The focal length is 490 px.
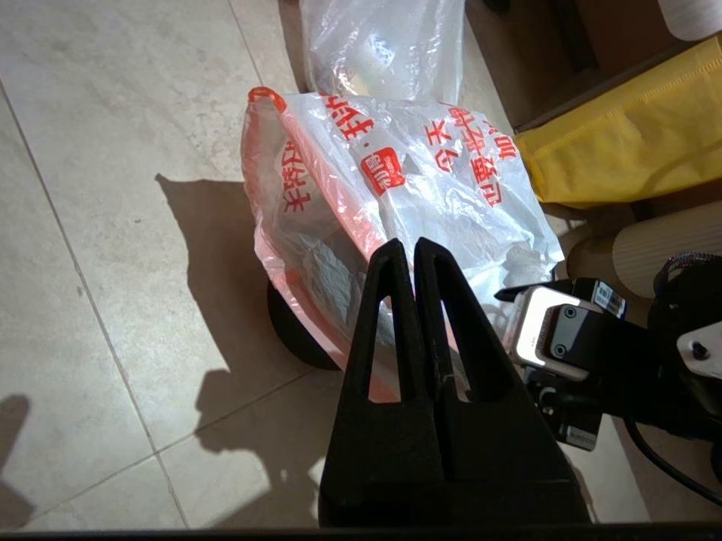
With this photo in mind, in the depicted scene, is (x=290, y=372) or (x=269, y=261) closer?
(x=269, y=261)

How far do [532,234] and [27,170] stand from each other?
1.684ft

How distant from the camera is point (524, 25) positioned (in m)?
1.119

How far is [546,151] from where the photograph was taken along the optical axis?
0.909 meters

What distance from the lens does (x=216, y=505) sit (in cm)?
55.2

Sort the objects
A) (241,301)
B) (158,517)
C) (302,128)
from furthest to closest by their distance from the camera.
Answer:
(241,301), (158,517), (302,128)

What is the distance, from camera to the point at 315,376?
2.131 ft

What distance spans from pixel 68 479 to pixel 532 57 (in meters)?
1.149

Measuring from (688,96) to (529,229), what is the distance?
1.627ft

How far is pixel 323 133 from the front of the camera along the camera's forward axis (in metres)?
0.405

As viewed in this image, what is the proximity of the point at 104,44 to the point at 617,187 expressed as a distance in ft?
2.711

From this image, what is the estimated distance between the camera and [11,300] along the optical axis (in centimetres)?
48.8

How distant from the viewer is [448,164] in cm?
42.7

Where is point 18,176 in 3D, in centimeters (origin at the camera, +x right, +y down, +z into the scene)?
(-35.2, -9.6, 50.8)

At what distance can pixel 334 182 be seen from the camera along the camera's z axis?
389 mm

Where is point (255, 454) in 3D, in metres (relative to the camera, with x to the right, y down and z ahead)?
(-0.127, 0.221, 0.587)

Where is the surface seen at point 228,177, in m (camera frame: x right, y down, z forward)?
(-0.173, -0.121, 0.644)

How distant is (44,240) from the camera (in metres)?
0.513

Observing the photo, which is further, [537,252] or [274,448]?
[274,448]

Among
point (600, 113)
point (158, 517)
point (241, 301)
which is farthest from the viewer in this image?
point (600, 113)

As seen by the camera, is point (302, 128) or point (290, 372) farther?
point (290, 372)

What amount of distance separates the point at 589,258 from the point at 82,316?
0.877 metres

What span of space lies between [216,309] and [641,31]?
2.907 feet
